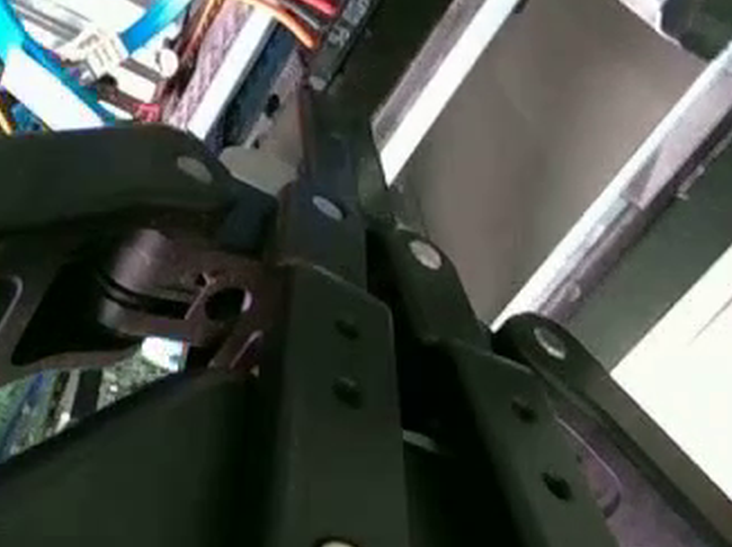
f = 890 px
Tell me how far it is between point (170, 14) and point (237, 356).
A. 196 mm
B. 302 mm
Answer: A
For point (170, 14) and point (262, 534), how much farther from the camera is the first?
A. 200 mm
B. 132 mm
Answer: A
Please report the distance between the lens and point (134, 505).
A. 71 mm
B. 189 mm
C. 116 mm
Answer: A
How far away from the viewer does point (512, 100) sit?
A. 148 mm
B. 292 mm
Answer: B
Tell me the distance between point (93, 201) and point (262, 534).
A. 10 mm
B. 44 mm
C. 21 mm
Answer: B
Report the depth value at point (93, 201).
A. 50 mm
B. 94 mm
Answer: B
